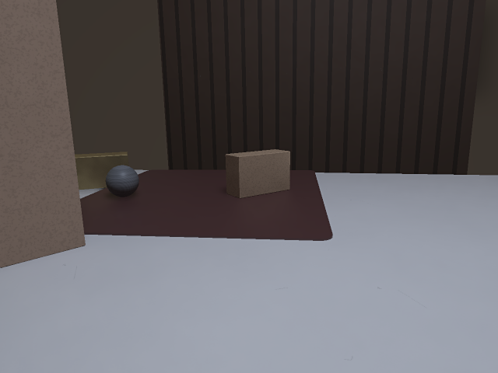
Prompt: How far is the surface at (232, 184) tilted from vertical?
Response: 0 degrees

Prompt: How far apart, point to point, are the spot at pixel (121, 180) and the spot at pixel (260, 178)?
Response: 17 cm

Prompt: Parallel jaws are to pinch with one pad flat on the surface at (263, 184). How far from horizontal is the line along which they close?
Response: 0 degrees

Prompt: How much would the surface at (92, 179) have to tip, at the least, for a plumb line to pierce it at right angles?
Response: 90 degrees

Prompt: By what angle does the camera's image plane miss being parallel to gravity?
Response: 12 degrees

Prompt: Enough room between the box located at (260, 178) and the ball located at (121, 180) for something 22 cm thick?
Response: No

